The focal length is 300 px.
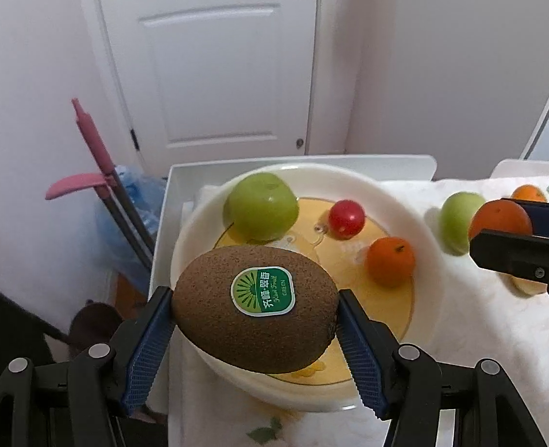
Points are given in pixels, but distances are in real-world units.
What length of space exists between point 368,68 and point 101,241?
1.157m

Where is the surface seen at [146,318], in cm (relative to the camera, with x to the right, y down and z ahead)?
(-4.1, 3.1, 8.7)

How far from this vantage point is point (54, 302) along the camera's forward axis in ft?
1.975

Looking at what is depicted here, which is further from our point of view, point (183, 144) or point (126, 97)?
point (183, 144)

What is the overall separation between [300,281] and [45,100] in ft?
2.783

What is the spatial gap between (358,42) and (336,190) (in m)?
0.973

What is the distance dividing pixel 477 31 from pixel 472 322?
1.891 feet

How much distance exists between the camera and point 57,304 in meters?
0.612

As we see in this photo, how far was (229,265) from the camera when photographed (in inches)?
3.81

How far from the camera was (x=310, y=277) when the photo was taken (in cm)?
9.8

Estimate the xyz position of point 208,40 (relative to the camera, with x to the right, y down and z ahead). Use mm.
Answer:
(-222, -637, 880)

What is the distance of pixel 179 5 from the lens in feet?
2.473

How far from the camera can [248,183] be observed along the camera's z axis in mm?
212

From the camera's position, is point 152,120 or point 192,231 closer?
point 192,231

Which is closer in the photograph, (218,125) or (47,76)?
(47,76)

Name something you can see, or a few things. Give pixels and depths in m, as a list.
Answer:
- small orange (391, 260): 0.202 m
- kiwi (255, 307): 0.086 m

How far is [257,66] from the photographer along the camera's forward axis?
38.90 inches

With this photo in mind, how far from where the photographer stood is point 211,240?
228 mm
